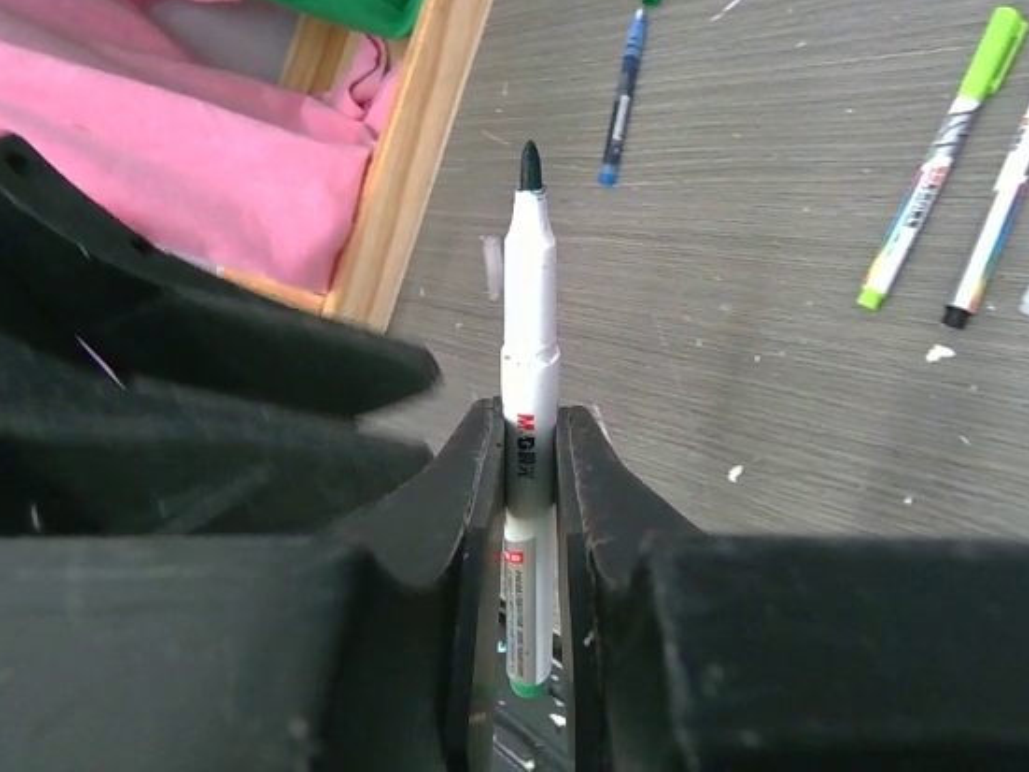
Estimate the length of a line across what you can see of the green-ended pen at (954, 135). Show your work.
Actual size ≈ 13.9 cm
Opposite edges: (872, 308), (1015, 10)
Apparent size = √((1015 - 872)² + (308 - 10)²) = 331 px
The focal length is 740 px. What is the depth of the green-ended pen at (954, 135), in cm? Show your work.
Depth = focal length · actual size / apparent size = 740 · 13.9 / 331 = 31.1 cm
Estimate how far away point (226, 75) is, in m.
0.612
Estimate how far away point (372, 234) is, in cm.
55.3
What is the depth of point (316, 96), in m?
0.716
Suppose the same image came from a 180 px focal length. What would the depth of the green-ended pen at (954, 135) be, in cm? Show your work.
Depth = focal length · actual size / apparent size = 180 · 13.9 / 331 = 7.6 cm
